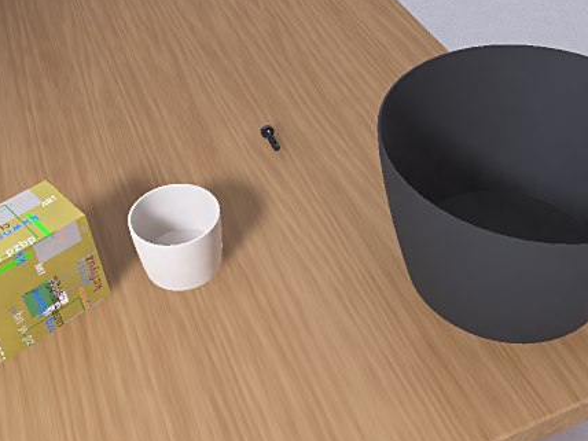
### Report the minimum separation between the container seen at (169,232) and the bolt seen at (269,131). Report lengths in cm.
10.3

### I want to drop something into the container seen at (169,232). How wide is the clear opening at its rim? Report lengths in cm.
5.8

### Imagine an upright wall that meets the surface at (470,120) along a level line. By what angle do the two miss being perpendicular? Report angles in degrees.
78

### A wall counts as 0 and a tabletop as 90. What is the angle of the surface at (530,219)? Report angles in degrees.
90

